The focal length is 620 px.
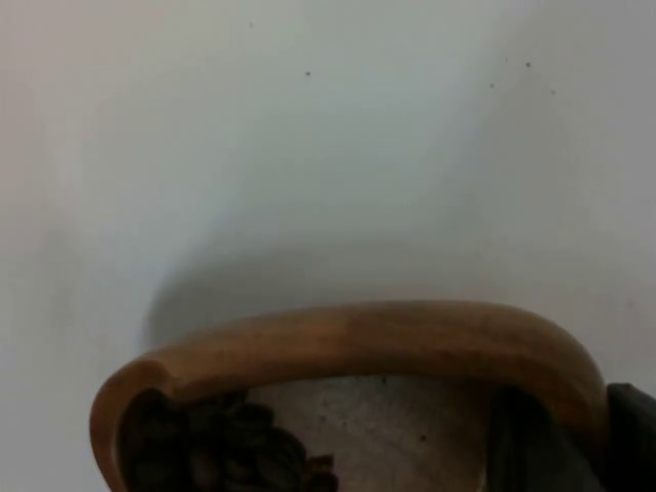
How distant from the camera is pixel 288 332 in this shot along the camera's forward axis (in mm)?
114

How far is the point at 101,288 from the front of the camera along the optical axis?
5.83 inches

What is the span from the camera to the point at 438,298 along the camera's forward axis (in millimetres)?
142

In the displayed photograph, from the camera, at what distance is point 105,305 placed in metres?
0.15

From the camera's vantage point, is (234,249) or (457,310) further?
(234,249)

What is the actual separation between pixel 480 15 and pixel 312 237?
0.06 m

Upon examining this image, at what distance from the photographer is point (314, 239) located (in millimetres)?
143

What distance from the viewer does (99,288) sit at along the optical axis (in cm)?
14.8

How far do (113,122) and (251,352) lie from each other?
0.07 metres

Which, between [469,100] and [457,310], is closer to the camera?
[457,310]

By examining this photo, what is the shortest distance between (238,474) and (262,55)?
90 mm

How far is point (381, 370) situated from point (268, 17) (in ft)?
0.27

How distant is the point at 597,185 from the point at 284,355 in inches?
3.10

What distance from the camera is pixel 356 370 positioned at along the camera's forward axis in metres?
0.11

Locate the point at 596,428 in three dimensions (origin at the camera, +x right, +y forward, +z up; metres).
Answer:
(0.047, 0.110, -0.029)

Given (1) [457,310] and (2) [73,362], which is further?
(2) [73,362]

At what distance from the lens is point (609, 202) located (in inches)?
5.42

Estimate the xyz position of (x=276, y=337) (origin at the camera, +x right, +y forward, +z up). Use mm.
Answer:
(-9, 114, -14)

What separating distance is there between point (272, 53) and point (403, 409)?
8.4 cm

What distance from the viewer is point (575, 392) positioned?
11.1 cm

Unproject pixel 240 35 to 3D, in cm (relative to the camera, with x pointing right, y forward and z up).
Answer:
(-1.9, 14.1, 5.1)
